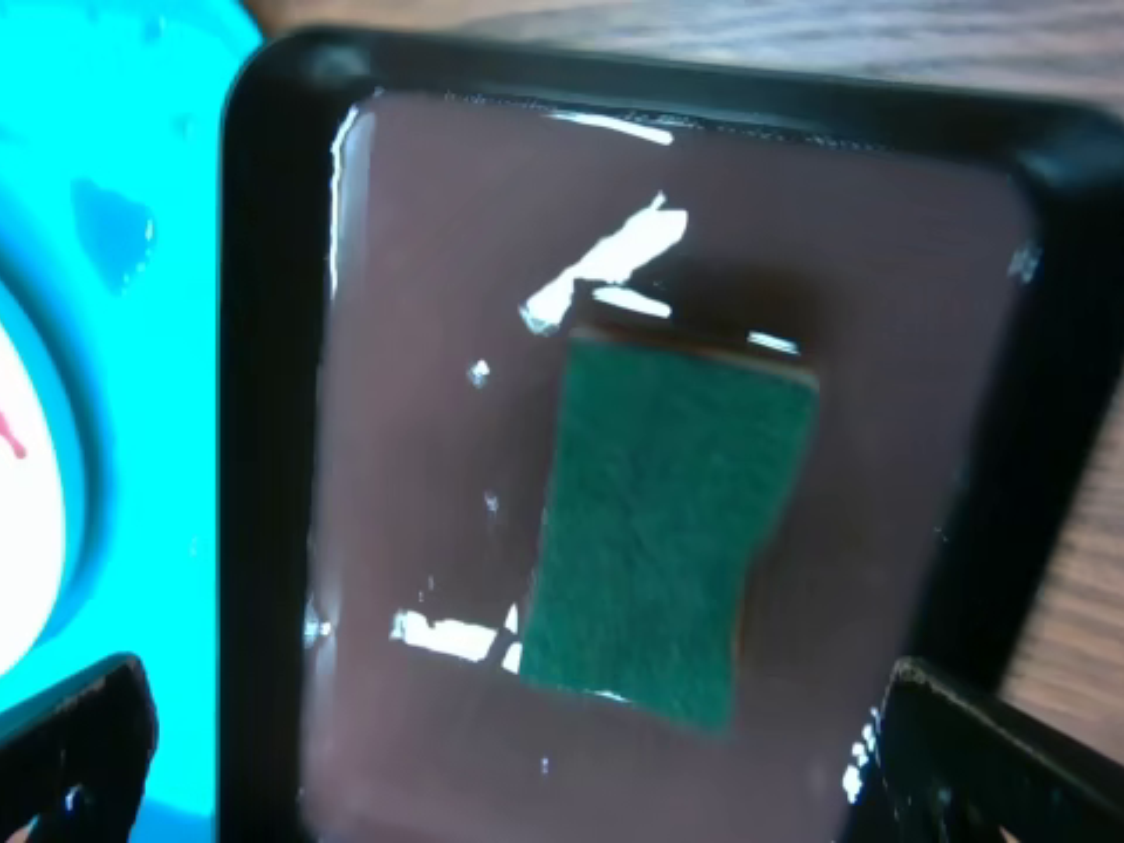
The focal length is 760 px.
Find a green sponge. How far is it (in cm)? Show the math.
Position in the image: (684, 432)
Endpoints: (551, 493), (754, 550)
Size in pixels = sqrt((754 - 551)^2 + (550 - 493)^2) = 211 px
Actual size ≈ 5.0 cm
Distance = focal length * actual size / size in pixels = 760 * 5.0 / 211 = 18.0 cm
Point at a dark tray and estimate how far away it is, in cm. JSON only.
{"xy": [1073, 160], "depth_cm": 15.0}
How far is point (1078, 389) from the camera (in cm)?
15.1
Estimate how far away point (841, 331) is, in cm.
17.9
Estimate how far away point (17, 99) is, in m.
0.219
